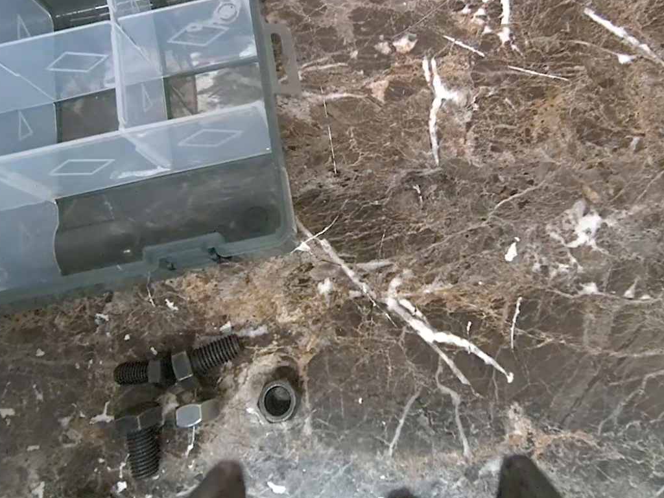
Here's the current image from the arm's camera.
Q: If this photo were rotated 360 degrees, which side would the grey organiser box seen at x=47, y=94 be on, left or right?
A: left
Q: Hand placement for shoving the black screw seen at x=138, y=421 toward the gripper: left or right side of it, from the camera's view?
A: left
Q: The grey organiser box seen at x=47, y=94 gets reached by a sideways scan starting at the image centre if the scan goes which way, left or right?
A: left
